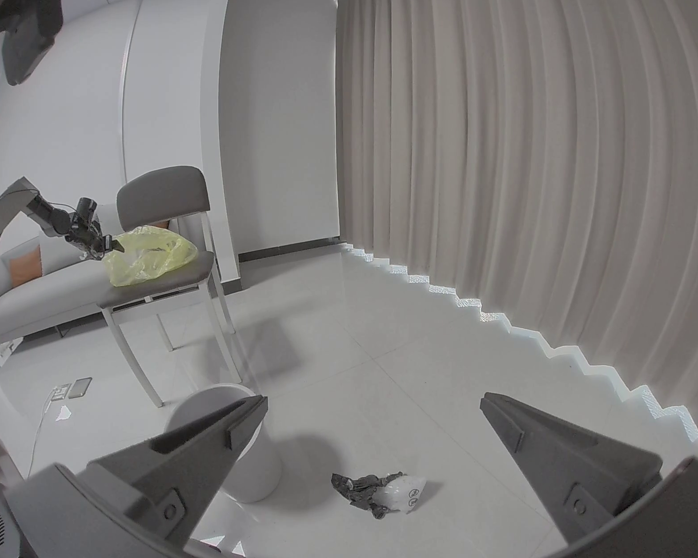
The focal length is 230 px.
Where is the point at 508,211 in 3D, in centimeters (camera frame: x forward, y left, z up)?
(86.1, -70.1, 30.5)

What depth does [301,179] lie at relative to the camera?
2174 millimetres

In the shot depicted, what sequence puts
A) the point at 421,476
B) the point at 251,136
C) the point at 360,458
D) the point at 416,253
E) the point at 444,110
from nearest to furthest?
the point at 421,476 < the point at 360,458 < the point at 444,110 < the point at 416,253 < the point at 251,136

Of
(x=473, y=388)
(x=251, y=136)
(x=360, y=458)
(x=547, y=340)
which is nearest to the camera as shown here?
(x=360, y=458)

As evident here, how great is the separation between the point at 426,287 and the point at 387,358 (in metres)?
0.737

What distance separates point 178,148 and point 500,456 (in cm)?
259.4

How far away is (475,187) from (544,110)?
1.579 ft

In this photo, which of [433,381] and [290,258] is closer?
[433,381]

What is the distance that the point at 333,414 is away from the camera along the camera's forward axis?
2.164 feet

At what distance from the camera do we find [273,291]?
1.533 metres

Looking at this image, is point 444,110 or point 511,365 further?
point 444,110

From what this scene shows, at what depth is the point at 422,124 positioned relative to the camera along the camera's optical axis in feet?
3.959

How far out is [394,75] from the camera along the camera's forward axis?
4.169 feet

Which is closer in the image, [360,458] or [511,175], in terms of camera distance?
[360,458]

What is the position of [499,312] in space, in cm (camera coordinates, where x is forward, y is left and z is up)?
(103.9, -78.0, -17.1)

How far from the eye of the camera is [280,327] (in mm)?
1129

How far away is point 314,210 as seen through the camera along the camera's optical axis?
91.88 inches

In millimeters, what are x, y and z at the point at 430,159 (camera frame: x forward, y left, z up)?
(1259, -482, 735)

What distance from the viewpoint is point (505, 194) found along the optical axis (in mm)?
840

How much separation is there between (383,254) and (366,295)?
0.591 metres

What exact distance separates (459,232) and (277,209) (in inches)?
66.17

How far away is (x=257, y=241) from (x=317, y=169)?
0.928m

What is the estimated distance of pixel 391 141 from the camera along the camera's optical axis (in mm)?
1469
